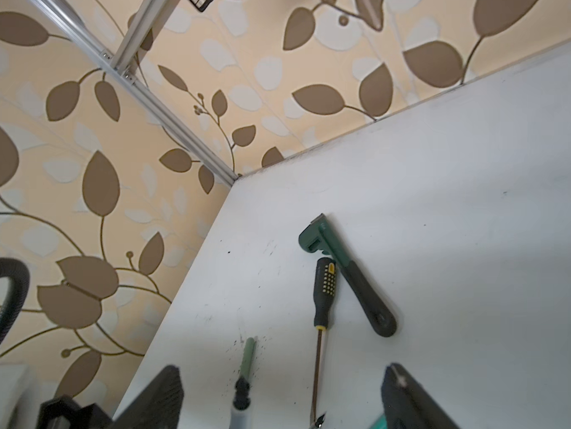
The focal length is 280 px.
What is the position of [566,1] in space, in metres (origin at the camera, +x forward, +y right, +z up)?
(0.375, 0.364, 0.258)

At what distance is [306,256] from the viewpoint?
1.550 ft

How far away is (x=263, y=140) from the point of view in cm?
76.3

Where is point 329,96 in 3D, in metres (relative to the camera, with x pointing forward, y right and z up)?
(0.598, 0.092, 0.230)

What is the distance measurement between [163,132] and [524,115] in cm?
80.8

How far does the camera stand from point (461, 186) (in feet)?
1.179

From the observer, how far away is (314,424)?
0.301 metres

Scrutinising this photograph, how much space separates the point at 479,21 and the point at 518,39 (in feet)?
0.202

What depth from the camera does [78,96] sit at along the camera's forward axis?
681 mm

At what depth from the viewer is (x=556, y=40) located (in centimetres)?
40.5

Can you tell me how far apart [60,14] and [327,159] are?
0.696 meters

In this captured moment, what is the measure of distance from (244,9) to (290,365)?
0.562 meters

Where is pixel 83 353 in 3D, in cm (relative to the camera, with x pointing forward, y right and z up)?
(62.0, -45.2, -29.1)

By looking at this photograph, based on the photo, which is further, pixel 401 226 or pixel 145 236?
pixel 145 236

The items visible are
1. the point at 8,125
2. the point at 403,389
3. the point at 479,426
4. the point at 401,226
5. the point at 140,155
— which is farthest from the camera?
the point at 140,155

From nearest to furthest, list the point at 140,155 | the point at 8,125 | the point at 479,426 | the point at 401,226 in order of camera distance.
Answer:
the point at 479,426
the point at 401,226
the point at 8,125
the point at 140,155

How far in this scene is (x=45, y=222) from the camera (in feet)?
1.987

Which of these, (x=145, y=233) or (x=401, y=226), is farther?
(x=145, y=233)

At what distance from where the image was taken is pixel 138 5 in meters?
0.588

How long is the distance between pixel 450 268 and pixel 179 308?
1.872 ft

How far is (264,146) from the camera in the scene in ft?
2.556

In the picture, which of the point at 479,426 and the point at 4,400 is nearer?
the point at 4,400

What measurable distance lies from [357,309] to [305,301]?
0.087m
